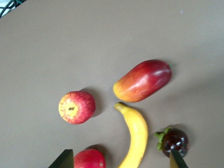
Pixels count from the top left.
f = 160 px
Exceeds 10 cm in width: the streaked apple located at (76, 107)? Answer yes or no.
no
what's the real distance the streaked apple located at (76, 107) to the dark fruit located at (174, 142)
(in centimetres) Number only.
20.4
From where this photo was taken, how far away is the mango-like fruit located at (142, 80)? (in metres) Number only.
0.306
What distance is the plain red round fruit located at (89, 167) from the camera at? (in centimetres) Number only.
33.9
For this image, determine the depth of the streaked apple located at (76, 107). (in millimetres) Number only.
327
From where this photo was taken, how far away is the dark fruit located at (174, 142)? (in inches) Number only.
12.5
